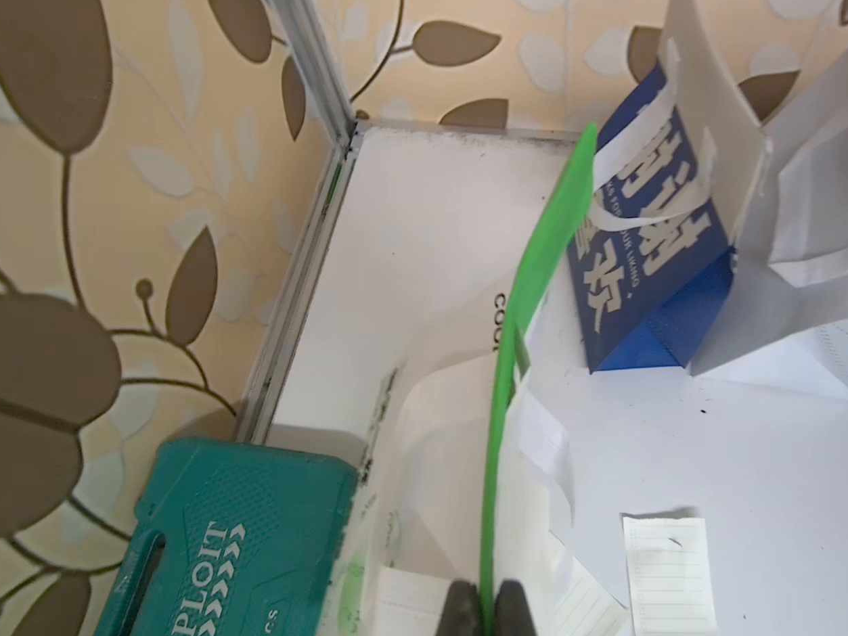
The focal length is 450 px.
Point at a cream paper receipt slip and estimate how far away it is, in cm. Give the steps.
Position in the image: (675, 624)
Endpoints: (630, 591), (710, 581)
Size in pixels = sqrt((710 - 630)^2 + (591 - 581)^2) = 81 px
Real size ≈ 6.9 cm
Distance from the camera = focal length * real size / size in pixels = 450 * 6.9 / 81 = 38.3 cm
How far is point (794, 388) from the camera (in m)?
0.452
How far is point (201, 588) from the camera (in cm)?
36.1
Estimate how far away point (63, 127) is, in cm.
30.7
